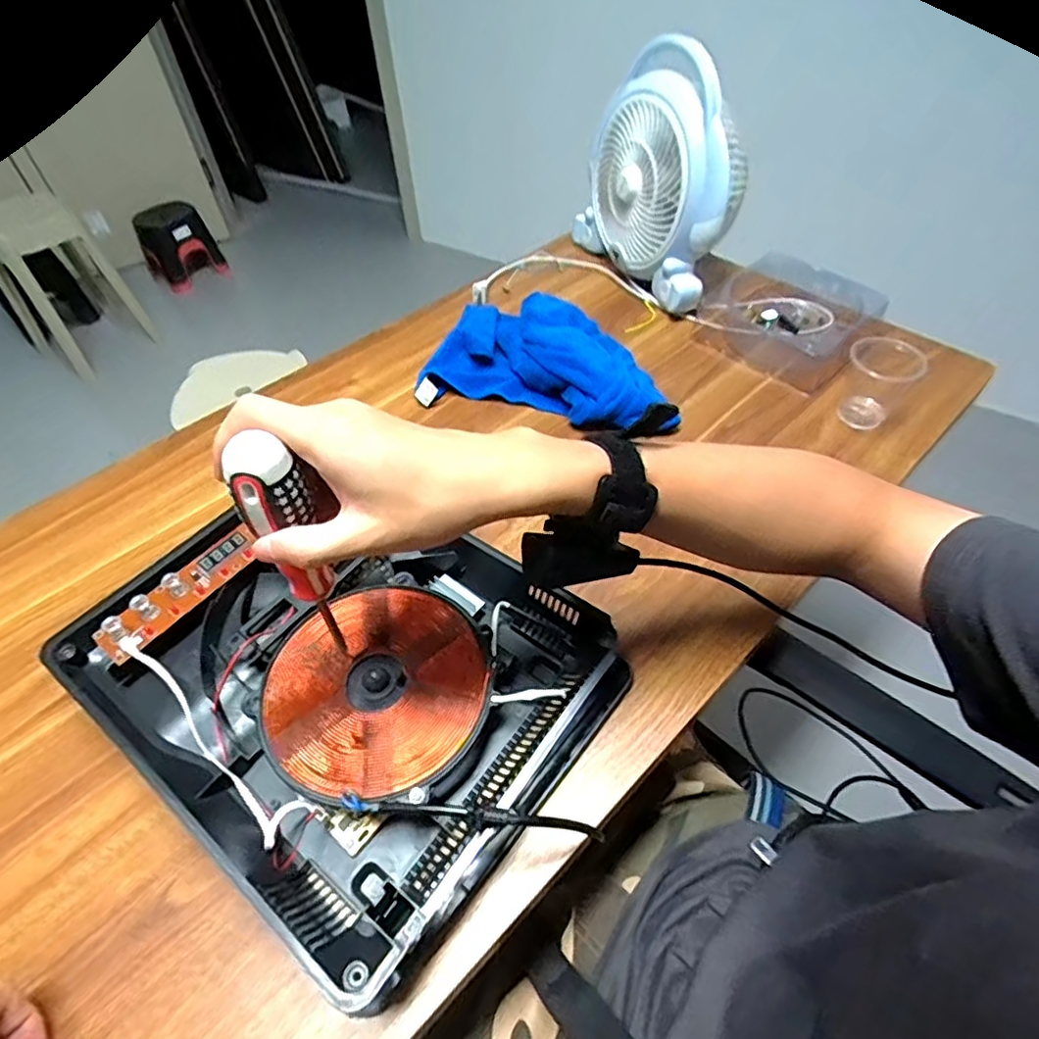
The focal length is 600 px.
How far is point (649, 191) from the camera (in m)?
0.731
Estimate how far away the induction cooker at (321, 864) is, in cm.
45.0
